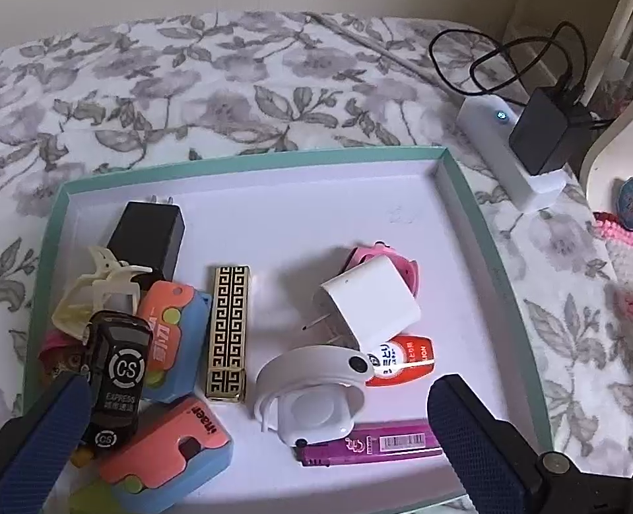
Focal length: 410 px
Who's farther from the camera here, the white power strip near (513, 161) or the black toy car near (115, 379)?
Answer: The white power strip.
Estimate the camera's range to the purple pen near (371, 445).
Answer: 19.9 cm.
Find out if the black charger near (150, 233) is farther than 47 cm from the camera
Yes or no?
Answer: No.
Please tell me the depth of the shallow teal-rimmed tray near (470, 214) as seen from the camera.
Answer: 27.5 cm.
